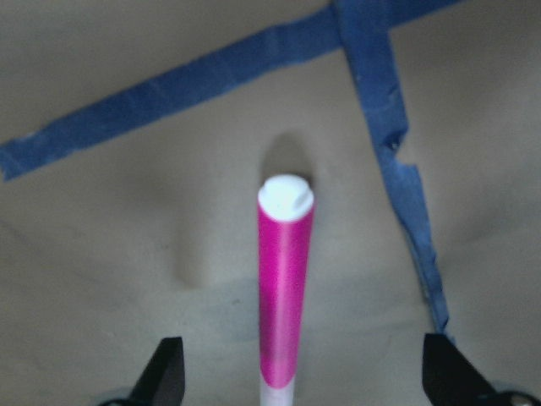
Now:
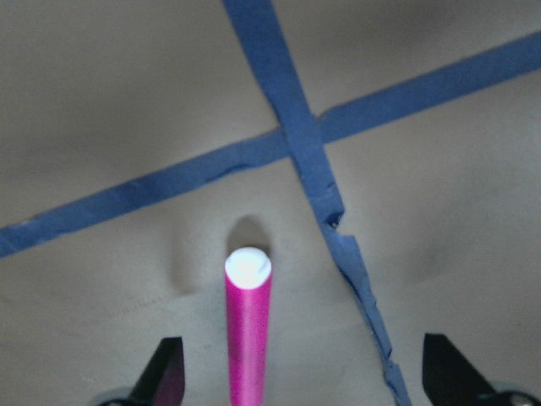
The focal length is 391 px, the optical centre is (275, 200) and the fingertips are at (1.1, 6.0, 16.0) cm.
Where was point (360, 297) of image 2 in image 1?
[417, 248]
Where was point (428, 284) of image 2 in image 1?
[502, 235]
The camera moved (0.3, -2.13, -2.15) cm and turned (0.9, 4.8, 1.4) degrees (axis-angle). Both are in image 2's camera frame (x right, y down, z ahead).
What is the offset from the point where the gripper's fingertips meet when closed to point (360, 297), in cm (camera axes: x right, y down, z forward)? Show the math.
Match in image 1: (417, 248)
Lens distortion: small
Without the rotation = (417, 248) rotated by (-0.9, -4.8, -1.4) degrees = (382, 250)
Shift in y = 250 − 297 = -47 px
Pixels from centre = 250 − 200 = 50 px
Depth = (focal length × move down − pixels from centre × move ahead) / shift = (391 × (-2.13) − 50 × (-2.15)) / (-47) = (-832.83 − (-107.5)) / (-47) = -725.33 / (-47) = 15.4 cm
Right of the camera = (x − centre x) × depth / focal length = (360 − 275) × 15.4 / 391 = 3.3 cm
Down from the camera = (y − centre y) × depth / focal length = (297 − 200) × 15.4 / 391 = 3.8 cm
Offset = (right, down, depth) − fingertips = (3.3, 3.8, 15.4) − (1.1, 6.0, 16.0) = (2.2, -2.2, -0.6) cm
Between the fingers? no
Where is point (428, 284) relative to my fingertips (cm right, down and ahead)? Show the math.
Match in image 1: (502, 235)
Lens distortion: small
Without the rotation = (502, 235) rotated by (-0.9, -4.8, -1.4) degrees = (461, 235)
Shift in y = 235 − 284 = -49 px
Pixels from centre = 235 − 200 = 35 px
Depth = (focal length × move down − pixels from centre × move ahead) / shift = (391 × (-2.13) − 35 × (-2.15)) / (-49) = (-832.83 − (-75.25)) / (-49) = -757.58 / (-49) = 15.5 cm
Right of the camera = (x − centre x) × depth / focal length = (428 − 275) × 15.5 / 391 = 6.1 cm
Down from the camera = (y − centre y) × depth / focal length = (284 − 200) × 15.5 / 391 = 3.3 cm
Offset = (right, down, depth) − fingertips = (6.1, 3.3, 15.5) − (1.1, 6.0, 16.0) = (5.0, -2.7, -0.5) cm
Between the fingers? no
